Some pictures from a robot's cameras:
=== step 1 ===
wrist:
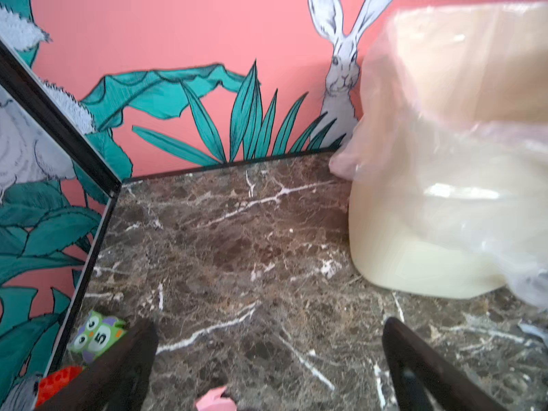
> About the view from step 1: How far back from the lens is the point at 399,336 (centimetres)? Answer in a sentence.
The z-distance from the camera to the point at 399,336 is 8.6 cm.
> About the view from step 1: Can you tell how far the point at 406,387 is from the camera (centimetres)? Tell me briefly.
The scene depth at the point at 406,387 is 8.4 cm.
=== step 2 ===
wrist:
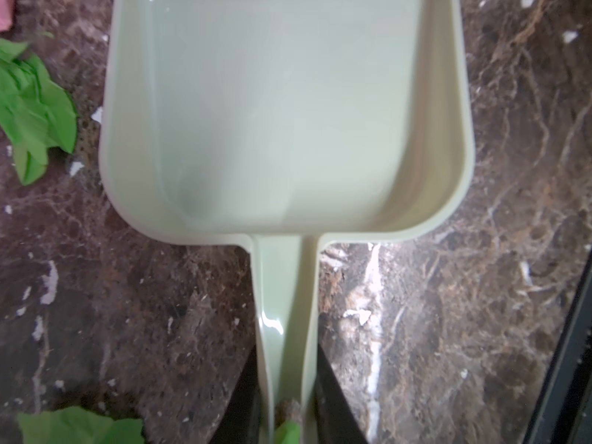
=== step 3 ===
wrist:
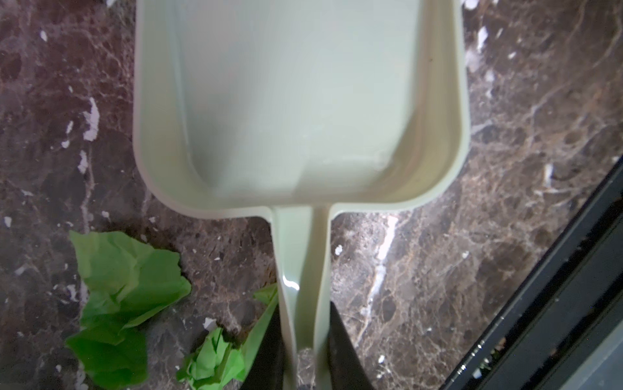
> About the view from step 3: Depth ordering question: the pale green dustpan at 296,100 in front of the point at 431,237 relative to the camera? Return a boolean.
True
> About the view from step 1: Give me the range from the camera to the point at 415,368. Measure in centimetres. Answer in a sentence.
The distance from the camera to the point at 415,368 comes out to 7.8 cm.
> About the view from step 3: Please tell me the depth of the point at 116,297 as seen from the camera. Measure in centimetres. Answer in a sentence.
The distance between the lens and the point at 116,297 is 11.9 cm.
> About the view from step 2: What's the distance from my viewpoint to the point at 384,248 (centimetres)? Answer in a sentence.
The distance from the camera to the point at 384,248 comes out to 12.8 cm.
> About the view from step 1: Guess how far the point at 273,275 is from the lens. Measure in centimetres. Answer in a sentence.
The estimated depth of the point at 273,275 from the camera is 37.0 cm.
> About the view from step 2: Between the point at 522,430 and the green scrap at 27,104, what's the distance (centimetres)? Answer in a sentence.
The Euclidean distance from the point at 522,430 to the green scrap at 27,104 measures 28.0 cm.
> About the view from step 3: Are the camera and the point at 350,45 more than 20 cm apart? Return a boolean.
False
